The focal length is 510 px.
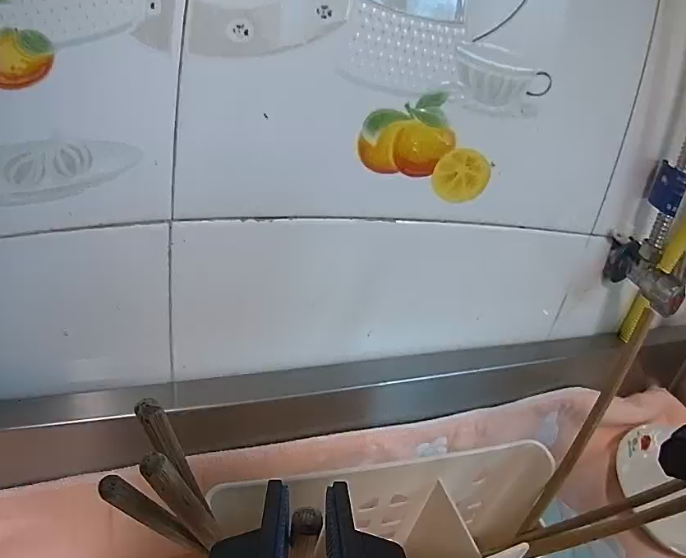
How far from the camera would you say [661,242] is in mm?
384

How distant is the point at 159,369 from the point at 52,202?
0.415 ft

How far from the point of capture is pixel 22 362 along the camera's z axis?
0.255 m

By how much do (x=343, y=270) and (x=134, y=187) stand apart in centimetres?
13.8

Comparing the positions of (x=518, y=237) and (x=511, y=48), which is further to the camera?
(x=518, y=237)

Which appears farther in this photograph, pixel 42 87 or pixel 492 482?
pixel 492 482

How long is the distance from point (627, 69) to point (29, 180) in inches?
15.73

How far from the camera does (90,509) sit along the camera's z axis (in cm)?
26.8

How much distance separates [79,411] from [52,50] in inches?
8.10

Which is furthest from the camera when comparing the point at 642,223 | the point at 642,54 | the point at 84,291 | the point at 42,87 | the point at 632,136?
the point at 642,223

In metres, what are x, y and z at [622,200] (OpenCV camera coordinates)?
(0.241, -0.077, 0.390)

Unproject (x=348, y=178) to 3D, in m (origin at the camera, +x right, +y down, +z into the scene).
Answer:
(0.004, -0.058, 0.287)

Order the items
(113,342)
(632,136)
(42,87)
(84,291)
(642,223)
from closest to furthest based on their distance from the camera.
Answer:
(42,87) → (84,291) → (113,342) → (632,136) → (642,223)

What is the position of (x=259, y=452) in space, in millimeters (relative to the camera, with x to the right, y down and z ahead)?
(-57, 117, 326)

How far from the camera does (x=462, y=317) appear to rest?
0.385m

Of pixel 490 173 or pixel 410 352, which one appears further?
pixel 410 352

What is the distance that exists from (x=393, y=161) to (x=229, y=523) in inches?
8.52

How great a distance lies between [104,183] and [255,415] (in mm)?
173

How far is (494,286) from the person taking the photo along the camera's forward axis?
1.249 feet

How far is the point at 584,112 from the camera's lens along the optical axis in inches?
12.88

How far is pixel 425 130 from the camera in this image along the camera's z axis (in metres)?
0.290

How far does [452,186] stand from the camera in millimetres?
317

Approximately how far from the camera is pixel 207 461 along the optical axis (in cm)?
30.6
